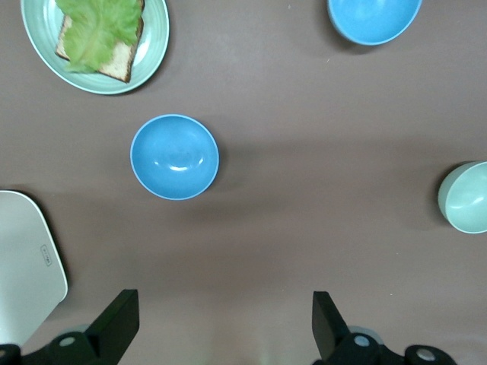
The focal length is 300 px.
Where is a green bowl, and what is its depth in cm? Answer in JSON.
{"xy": [466, 198], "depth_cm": 56.0}
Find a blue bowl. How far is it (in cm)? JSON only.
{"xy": [175, 157], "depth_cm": 48.3}
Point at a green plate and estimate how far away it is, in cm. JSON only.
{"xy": [157, 42], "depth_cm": 44.1}
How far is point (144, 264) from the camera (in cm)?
55.8
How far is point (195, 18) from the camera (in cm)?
44.4
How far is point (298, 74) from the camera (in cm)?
47.7
